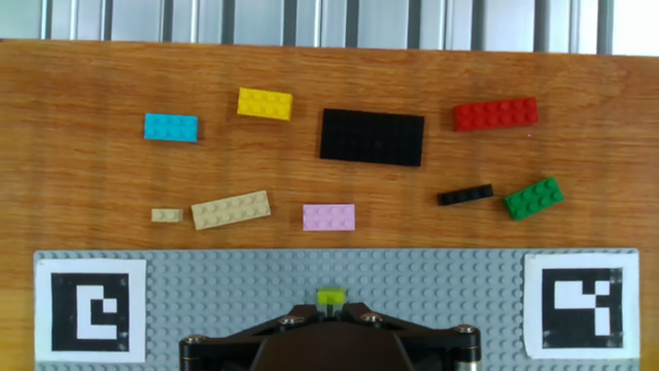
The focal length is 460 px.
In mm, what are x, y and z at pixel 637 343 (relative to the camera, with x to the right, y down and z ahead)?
(192, 95, 292)

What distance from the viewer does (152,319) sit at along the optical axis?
299mm

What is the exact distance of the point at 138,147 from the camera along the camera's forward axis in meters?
0.302

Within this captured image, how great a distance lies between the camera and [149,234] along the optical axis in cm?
30.1

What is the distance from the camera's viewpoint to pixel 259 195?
0.970 feet

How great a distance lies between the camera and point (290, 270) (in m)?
0.297

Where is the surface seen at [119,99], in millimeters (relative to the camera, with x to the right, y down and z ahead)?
(-138, -60, 302)

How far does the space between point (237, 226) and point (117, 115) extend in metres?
0.105

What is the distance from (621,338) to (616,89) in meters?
0.157

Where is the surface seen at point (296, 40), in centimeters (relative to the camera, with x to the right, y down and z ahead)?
(-2.4, -9.8, 30.1)

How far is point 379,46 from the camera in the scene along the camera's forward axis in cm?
30.0

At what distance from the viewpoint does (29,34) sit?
30.5 centimetres

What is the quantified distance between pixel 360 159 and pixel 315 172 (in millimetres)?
31

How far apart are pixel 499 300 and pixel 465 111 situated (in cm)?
12.0

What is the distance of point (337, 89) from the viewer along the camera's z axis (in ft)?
0.982

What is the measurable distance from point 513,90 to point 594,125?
0.183 feet

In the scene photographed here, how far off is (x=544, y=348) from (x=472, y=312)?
0.050 m

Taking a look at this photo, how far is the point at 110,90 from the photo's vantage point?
0.302 meters
